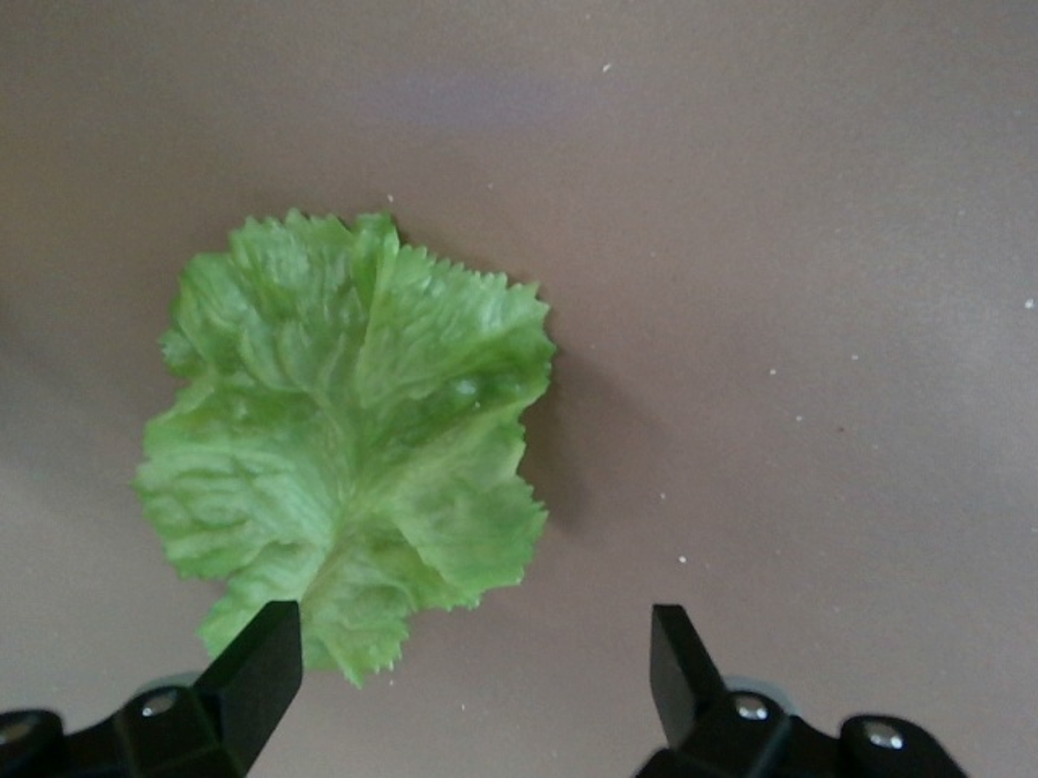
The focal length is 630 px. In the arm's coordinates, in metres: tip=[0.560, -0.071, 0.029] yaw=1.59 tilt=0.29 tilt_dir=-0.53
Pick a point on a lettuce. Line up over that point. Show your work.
Lettuce: at (349, 446)
Going straight down, the gripper lands at: (492, 585)
Error right in the picture ≈ -0.042 m
Error up in the picture ≈ 0.037 m
Picture right, in the arm's axes = (cos(yaw), sin(yaw)) = (cos(1.59), sin(1.59)) = (-0.019, 1.000)
Picture up, in the arm's axes = (-sin(yaw), cos(yaw)) = (-1.000, -0.019)
Move = error right × picture right + error up × picture up = -0.042 × (-0.019, 1.000) + 0.037 × (-1.000, -0.019) = (-0.036, -0.043) m
New position = tip + move = (0.560, -0.071) + (-0.036, -0.043) = (0.524, -0.114) m
Length of the move = √((-0.036)² + (-0.043)²) = 0.056 m
Lined up before the move (within 0.02 m)? 0.056 ≥ 0.02, so no
